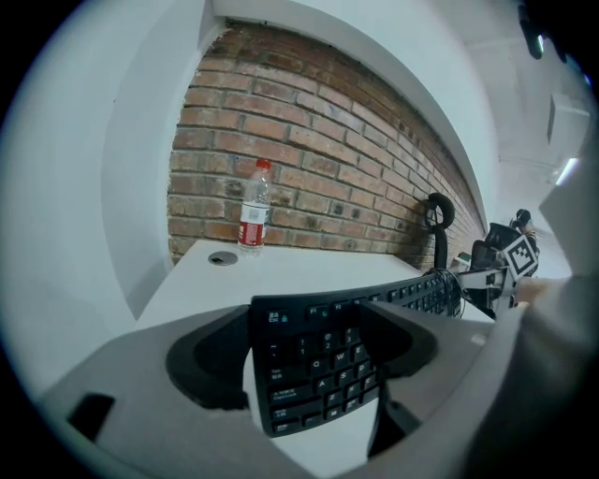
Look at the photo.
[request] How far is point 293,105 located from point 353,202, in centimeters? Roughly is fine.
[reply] That's roughly 35 cm.
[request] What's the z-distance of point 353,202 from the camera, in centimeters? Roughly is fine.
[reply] Depth: 47 cm.
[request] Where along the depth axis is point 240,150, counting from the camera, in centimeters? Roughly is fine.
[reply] Somewhere near 31 cm.
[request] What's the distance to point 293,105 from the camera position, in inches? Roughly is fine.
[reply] I'd say 12 in.
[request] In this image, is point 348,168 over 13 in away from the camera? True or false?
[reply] True
